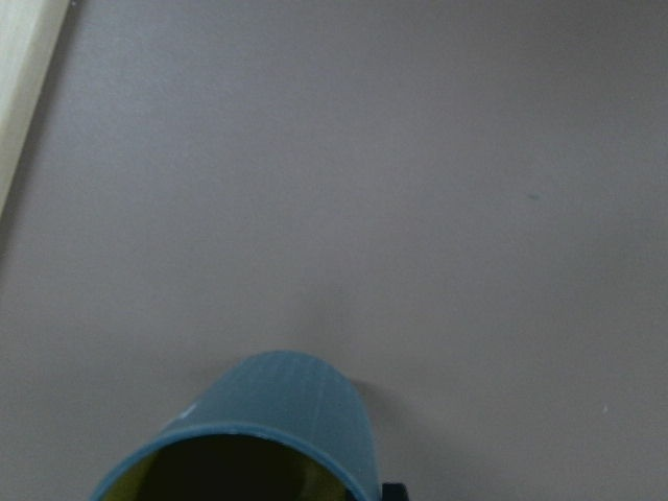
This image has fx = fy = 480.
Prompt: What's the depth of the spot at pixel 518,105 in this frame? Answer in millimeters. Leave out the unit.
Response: 245

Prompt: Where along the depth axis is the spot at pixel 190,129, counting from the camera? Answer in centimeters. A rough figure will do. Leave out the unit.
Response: 26

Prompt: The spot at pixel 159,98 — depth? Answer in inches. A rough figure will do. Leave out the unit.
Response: 10

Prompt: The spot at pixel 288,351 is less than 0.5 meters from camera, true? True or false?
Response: True

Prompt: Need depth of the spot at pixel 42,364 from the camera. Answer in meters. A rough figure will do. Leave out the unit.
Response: 0.26

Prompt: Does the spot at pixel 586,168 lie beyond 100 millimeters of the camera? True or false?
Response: True

